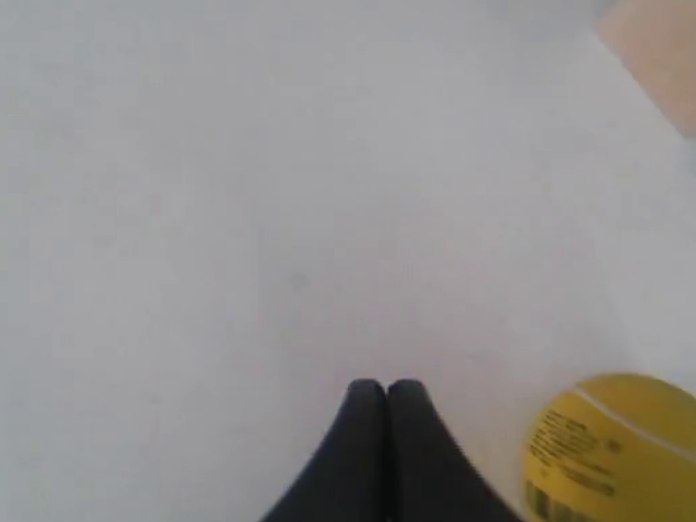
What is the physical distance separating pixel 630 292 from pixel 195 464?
0.540 ft

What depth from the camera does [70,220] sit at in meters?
0.187

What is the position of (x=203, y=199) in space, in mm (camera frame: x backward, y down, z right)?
(-202, -19, -43)

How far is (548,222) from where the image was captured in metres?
0.244

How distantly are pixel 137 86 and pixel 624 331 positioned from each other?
0.184 m

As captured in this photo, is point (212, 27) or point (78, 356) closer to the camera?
point (78, 356)

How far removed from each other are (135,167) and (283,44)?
0.071m

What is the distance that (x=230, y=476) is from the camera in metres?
0.178

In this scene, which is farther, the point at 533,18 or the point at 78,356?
the point at 533,18

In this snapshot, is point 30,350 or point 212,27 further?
point 212,27

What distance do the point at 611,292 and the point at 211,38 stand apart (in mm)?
166

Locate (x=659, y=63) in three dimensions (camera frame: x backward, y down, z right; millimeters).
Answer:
(-270, -81, 128)

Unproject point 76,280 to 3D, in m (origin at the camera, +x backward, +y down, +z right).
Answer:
(-0.182, 0.005, -0.072)

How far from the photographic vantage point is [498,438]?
8.14 inches

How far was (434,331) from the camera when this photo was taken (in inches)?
8.38

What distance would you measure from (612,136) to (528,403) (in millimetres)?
124

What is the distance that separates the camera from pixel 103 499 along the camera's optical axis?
167mm

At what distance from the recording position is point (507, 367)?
0.711 ft

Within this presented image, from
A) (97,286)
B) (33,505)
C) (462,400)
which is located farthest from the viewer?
(462,400)

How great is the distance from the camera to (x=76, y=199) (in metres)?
0.189

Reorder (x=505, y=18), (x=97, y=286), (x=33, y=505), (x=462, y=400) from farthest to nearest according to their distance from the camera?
1. (x=505, y=18)
2. (x=462, y=400)
3. (x=97, y=286)
4. (x=33, y=505)

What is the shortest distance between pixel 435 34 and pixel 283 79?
0.070 metres

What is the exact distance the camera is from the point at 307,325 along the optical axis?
0.199 m
